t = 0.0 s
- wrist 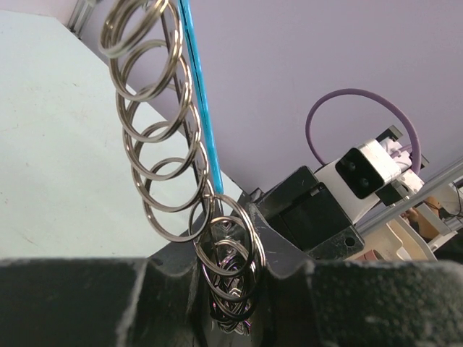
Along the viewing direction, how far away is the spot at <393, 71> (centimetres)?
approximately 67.1 centimetres
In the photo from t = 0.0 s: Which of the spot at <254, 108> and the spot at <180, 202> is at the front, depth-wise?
the spot at <180, 202>
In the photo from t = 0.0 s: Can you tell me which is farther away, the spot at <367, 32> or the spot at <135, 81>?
the spot at <135, 81>
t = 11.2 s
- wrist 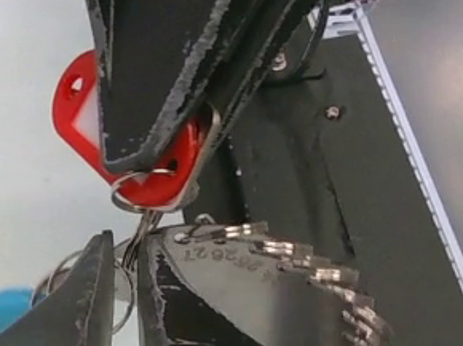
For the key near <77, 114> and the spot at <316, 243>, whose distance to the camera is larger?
the spot at <316, 243>
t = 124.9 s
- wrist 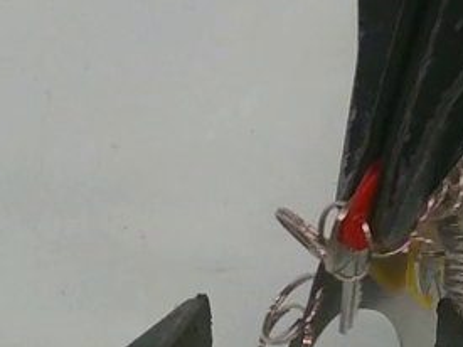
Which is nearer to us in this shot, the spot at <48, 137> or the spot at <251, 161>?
the spot at <251, 161>
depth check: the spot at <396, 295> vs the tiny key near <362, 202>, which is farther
the spot at <396, 295>
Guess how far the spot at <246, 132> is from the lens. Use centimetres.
approximately 45.7 centimetres
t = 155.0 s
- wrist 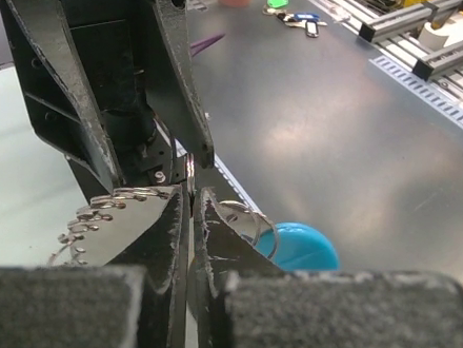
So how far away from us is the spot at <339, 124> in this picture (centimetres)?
approximately 58.4 centimetres
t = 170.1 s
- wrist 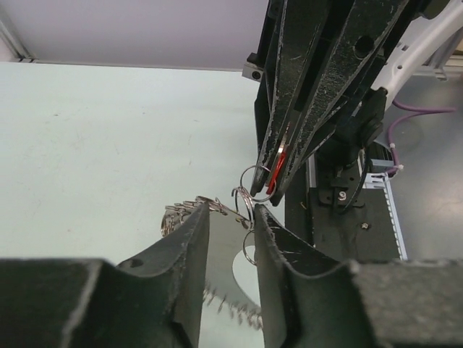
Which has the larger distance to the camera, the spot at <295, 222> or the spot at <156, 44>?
the spot at <156, 44>
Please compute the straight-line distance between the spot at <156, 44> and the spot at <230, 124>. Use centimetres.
approximately 32.5 centimetres
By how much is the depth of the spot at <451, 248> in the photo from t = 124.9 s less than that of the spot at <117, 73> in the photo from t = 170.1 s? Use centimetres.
48.4 centimetres
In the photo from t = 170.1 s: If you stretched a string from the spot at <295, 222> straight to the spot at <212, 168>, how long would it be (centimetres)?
approximately 16.5 centimetres
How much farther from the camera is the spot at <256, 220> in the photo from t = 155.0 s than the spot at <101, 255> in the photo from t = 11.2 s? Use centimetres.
4.3 centimetres
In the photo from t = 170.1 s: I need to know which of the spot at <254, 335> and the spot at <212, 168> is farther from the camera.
the spot at <212, 168>
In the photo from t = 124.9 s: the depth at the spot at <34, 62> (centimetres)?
approximately 56.6 centimetres
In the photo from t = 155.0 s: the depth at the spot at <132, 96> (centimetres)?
approximately 23.4 centimetres
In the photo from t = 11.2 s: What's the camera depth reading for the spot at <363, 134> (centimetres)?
approximately 45.3 centimetres
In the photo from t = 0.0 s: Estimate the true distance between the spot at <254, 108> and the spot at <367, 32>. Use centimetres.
approximately 32.4 centimetres
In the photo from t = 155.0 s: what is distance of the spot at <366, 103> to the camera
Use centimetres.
approximately 61.5 centimetres
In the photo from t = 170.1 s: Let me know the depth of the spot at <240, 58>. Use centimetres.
approximately 69.9 centimetres
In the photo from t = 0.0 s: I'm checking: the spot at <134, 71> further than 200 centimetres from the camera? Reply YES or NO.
NO
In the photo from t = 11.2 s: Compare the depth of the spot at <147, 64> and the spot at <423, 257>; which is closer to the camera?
the spot at <147, 64>
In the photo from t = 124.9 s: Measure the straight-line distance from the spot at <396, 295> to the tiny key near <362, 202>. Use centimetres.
approximately 4.3 centimetres
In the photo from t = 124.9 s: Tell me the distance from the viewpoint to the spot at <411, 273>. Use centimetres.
approximately 16.9 centimetres
